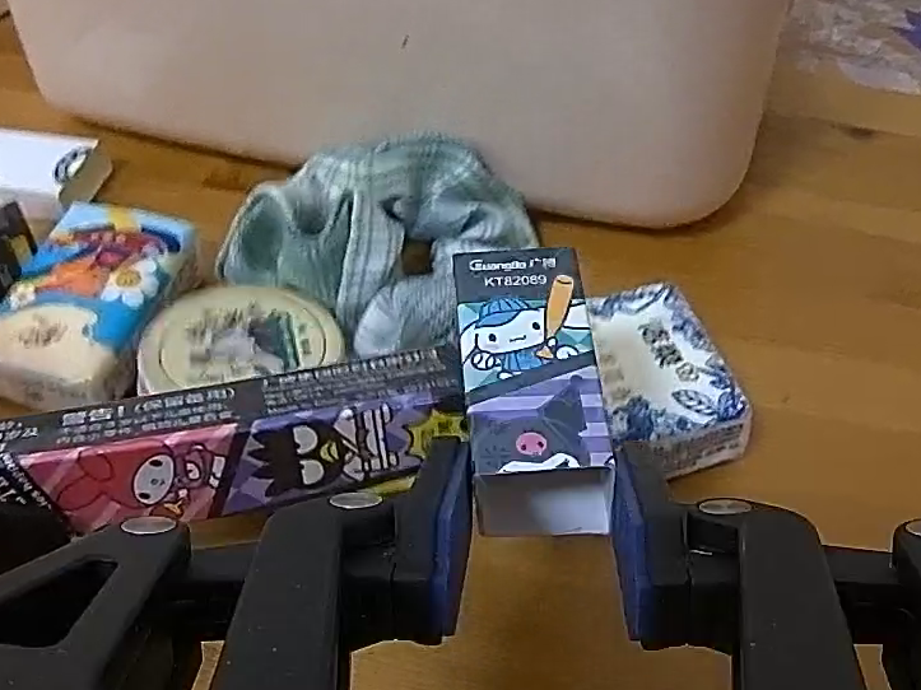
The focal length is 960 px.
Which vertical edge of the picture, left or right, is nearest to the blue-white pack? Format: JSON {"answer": "right"}
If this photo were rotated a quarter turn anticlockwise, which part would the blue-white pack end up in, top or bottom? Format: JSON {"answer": "top"}
